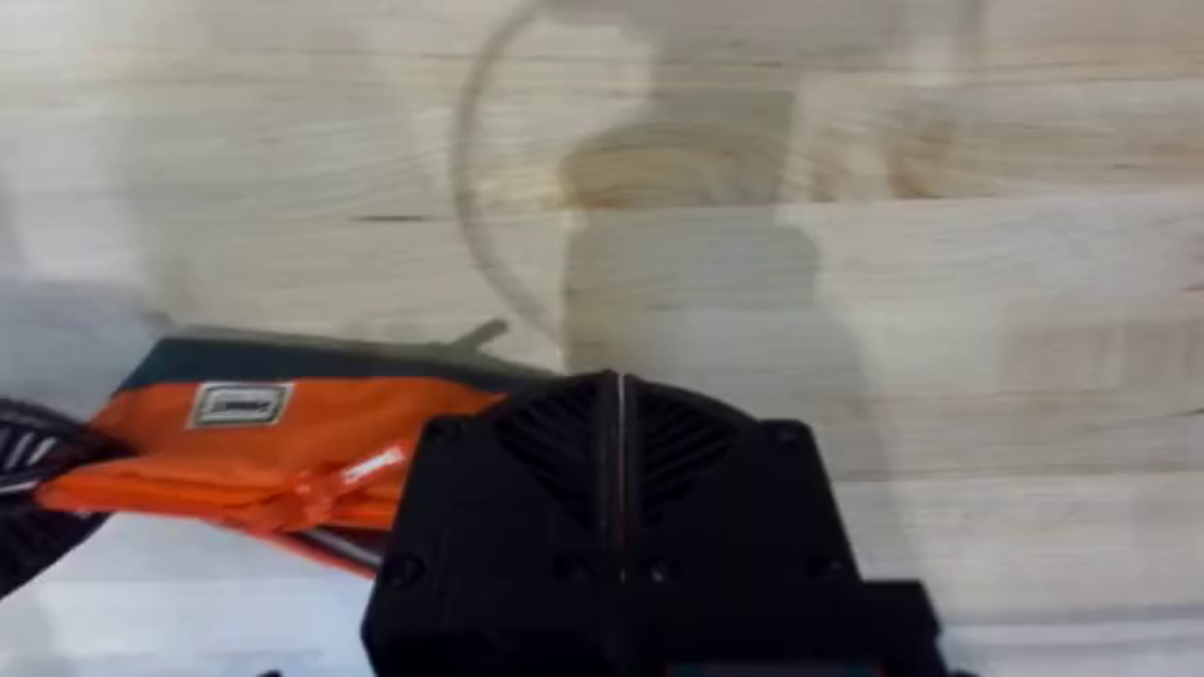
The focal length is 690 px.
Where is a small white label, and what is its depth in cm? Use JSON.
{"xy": [236, 405], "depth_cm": 27.3}
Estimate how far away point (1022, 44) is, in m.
0.278
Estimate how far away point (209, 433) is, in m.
0.259
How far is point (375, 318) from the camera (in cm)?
31.4
